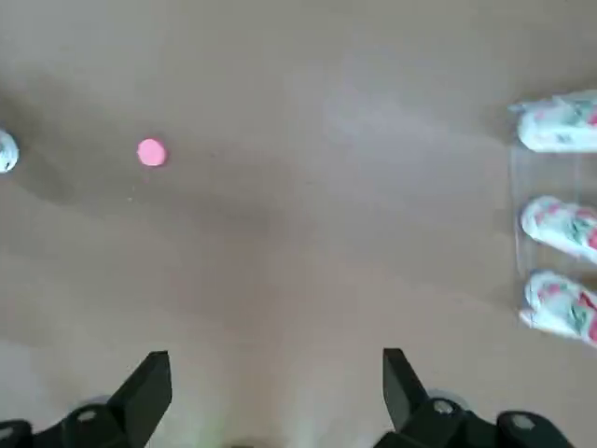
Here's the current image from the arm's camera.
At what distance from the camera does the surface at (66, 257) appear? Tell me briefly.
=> Roughly 59.2 cm.
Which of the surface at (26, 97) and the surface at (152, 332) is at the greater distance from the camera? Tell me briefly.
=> It's the surface at (152, 332).
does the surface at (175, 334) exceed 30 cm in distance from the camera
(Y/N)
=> Y
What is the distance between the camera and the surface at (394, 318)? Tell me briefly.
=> 61.3 cm, roughly.
